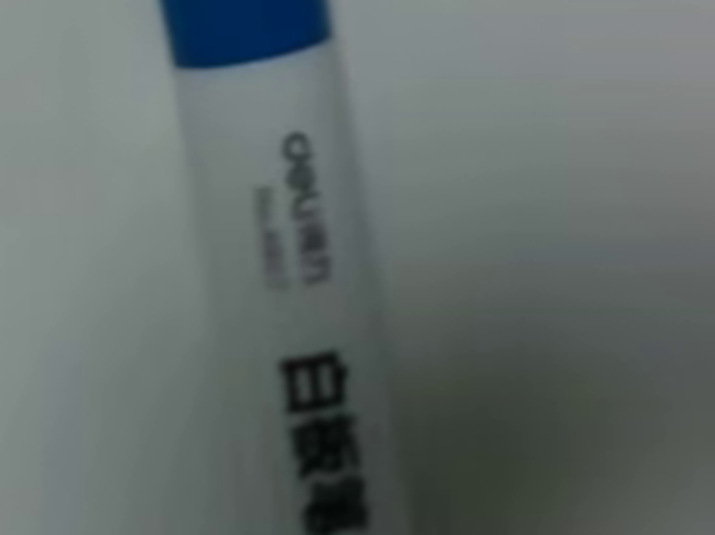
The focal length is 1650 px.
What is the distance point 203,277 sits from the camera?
157mm

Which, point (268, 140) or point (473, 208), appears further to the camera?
point (473, 208)

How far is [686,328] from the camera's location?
172mm

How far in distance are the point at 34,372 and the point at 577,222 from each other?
0.06m

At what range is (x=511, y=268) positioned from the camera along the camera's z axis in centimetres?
16.5

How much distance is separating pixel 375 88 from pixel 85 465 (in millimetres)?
46

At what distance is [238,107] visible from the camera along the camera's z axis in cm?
14.2

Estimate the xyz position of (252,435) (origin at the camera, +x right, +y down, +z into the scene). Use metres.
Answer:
(-0.010, 0.016, 0.153)

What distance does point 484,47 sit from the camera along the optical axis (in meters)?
0.16

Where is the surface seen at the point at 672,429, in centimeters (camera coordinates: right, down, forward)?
(3.3, 1.7, 17.5)

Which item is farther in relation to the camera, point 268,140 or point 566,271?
point 566,271

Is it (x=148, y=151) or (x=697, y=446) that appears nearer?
(x=148, y=151)

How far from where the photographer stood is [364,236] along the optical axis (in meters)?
0.15

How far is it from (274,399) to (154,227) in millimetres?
20

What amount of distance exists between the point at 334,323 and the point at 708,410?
0.157 feet

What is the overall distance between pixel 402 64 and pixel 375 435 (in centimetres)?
3.5

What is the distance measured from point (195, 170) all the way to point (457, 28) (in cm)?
2.9

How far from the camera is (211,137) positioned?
5.67 inches

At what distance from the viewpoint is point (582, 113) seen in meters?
0.16

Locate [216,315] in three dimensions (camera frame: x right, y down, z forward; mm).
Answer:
(-13, 4, 153)

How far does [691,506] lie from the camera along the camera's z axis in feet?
0.58
